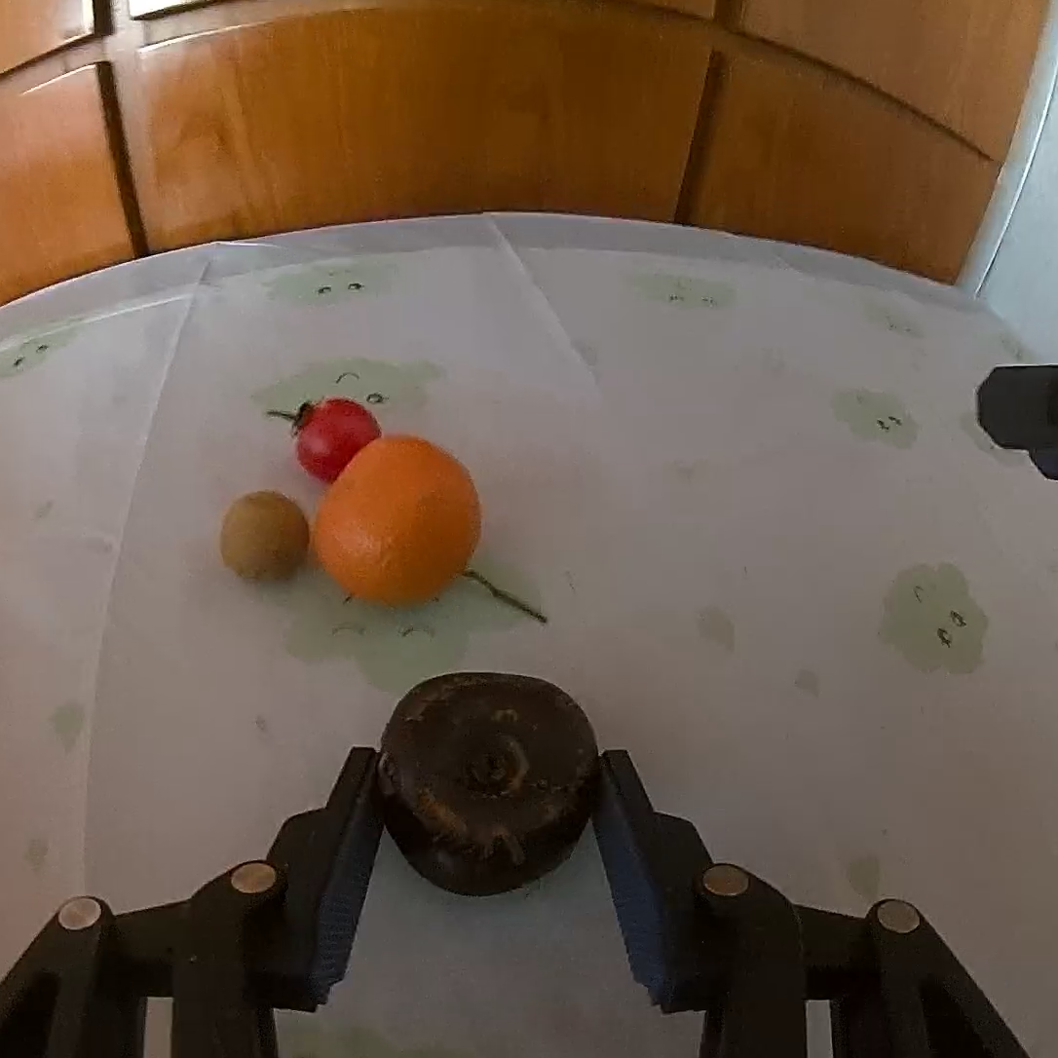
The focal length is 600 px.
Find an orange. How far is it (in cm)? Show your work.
Pixel: (396, 527)
Edge pixels: (347, 593), (452, 456)
Apparent span = sqrt((452 - 347)^2 + (593 - 456)^2) = 173 px
True span: about 4.0 cm
Distance = focal length * true span / apparent span = 600 * 4.0 / 173 = 13.9 cm
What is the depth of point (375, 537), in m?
0.130
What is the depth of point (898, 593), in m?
0.169
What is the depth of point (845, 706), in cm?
14.3
